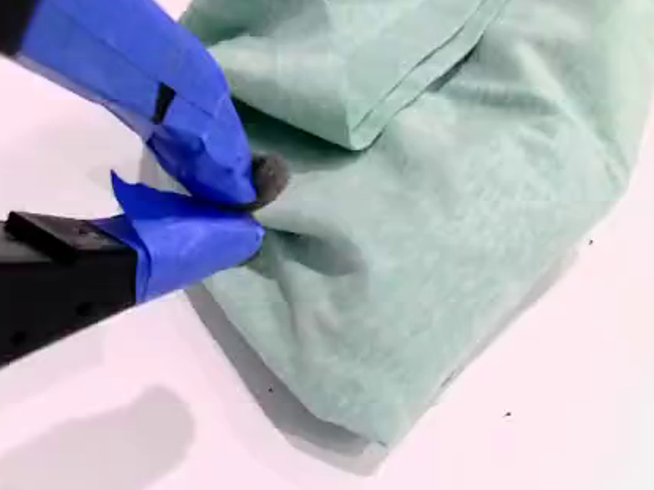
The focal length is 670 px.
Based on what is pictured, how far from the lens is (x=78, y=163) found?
19.4 cm

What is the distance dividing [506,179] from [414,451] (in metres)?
0.071

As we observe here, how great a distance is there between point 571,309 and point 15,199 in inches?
5.76

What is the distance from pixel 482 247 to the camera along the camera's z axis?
0.491 feet

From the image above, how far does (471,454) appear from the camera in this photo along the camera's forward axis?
13.8 centimetres

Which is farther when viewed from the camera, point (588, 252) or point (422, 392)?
point (588, 252)

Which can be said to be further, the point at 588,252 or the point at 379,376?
the point at 588,252

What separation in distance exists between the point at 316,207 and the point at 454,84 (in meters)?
0.064

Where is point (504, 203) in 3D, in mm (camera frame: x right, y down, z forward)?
(41, -11, 157)

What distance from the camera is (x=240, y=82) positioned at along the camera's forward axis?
0.570ft

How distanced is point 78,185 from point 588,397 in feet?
0.465

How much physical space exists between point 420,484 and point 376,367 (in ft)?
0.084

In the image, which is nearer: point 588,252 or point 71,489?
point 71,489

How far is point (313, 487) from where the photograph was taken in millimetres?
130

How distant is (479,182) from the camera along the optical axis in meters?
0.159

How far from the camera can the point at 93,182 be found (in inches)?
7.44

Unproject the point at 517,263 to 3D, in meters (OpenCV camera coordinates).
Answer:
(0.042, 0.004, 0.152)

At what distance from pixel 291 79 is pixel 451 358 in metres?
0.085

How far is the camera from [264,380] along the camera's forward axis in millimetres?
147

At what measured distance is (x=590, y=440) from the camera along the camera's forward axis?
143mm

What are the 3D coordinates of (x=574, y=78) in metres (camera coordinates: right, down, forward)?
(0.065, -0.049, 0.182)
